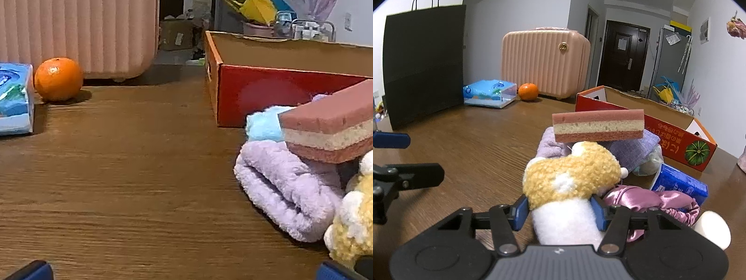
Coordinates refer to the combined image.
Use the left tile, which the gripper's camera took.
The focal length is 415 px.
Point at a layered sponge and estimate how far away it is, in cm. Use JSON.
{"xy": [356, 118], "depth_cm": 24.9}
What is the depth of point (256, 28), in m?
2.66
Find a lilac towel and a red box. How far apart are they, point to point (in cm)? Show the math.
Lilac towel: at (284, 190), depth ≈ 27.3 cm
Red box: at (299, 81), depth ≈ 42.8 cm
Offset across the image ≈ 12.0 cm
Depth offset = 42.8 - 27.3 = 15.5 cm
Straight-line distance = √(offset across the image² + depth offset²) = √(12.0² + 15.5²) = 19.6 cm
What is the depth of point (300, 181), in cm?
27.2
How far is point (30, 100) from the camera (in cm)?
42.2
